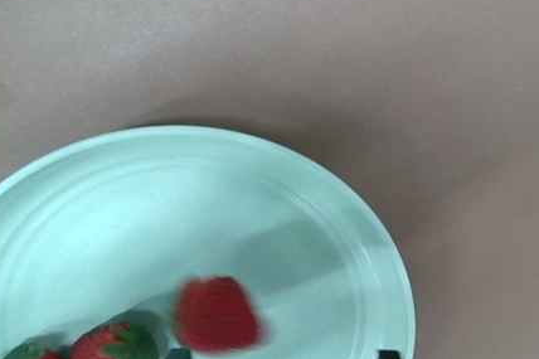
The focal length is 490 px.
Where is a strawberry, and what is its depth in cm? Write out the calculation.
Pixel: (217, 316)
Edge pixels: (174, 323), (253, 307)
Apparent span = sqrt((253 - 174)^2 + (323 - 307)^2) = 81 px
Actual span ≈ 3.3 cm
Depth = focal length * actual span / apparent span = 490 * 3.3 / 81 = 20.0 cm
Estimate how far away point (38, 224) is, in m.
0.193
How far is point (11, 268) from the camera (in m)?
0.197
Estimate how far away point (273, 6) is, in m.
0.195
